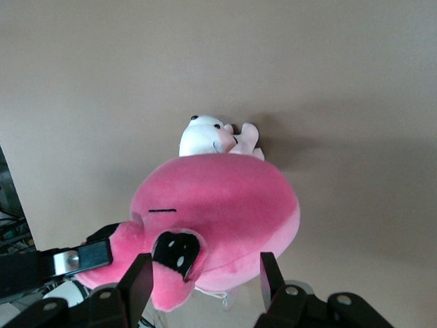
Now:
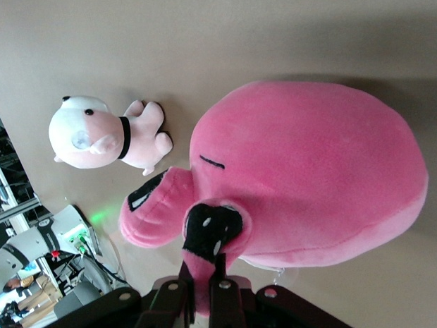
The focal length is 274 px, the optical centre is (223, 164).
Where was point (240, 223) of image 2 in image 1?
moved
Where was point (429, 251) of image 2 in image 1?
out of view
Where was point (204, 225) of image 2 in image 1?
moved
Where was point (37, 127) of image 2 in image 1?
[70, 173]
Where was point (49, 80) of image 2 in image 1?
[105, 121]
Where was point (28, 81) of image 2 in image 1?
[71, 127]
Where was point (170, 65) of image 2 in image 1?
[271, 89]
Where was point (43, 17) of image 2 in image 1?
[115, 66]
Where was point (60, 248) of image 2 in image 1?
hidden
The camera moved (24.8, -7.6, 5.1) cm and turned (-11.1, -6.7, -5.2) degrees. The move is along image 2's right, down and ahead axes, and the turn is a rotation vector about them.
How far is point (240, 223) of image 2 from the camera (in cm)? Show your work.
In image 1: it moved, so can't triangulate
Estimated depth ≈ 14.8 cm
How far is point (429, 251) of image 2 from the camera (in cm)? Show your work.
In image 1: out of view, so can't triangulate
Estimated depth ≈ 28.3 cm
